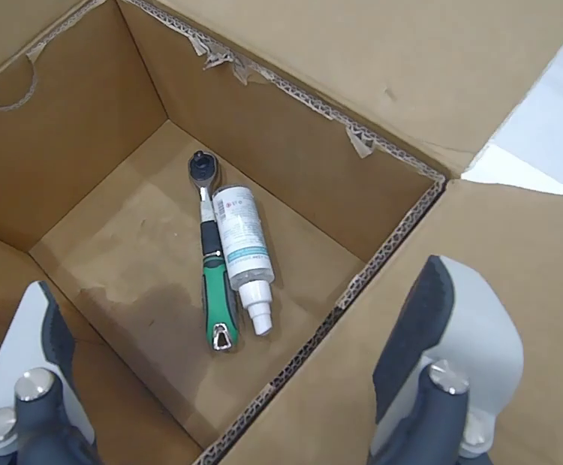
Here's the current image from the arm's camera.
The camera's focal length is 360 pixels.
When the spot at pixel (116, 109) and the spot at pixel (450, 153) are compared by camera distance, the farther is the spot at pixel (116, 109).
The direct distance between the spot at pixel (317, 397) and the spot at pixel (133, 215) works out to 28.9 cm.
The scene depth at the spot at pixel (16, 129) is 27.7 cm.
Subtracting the depth of the spot at pixel (317, 397) from that of the spot at pixel (176, 90) gives 17.9 cm.
From the viewpoint of this photo, the spot at pixel (542, 104) is 116.5 cm away.
The actual distance between the spot at pixel (450, 153) and the spot at pixel (116, 109) is close to 30.6 cm.
In camera coordinates, the spot at pixel (133, 215) has a depth of 37.3 cm.
